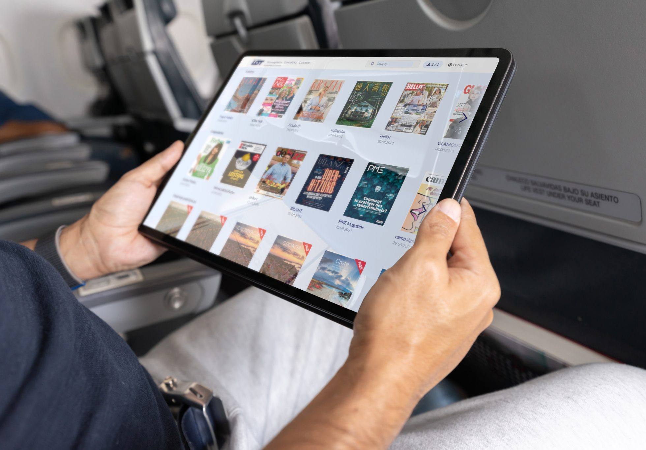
(1) Can you tell how far the black tablet frame at 449,188 is from the camera in millimeters? Roughly is fine.
Solution: 372
(2) Say the depth of pixel 134,204. Measure in millimeters. Roughly is fine.
Solution: 574
(3) Estimate the camera's range to pixel 576,27. Measure in millimeters. Roughly is fine.
Solution: 381
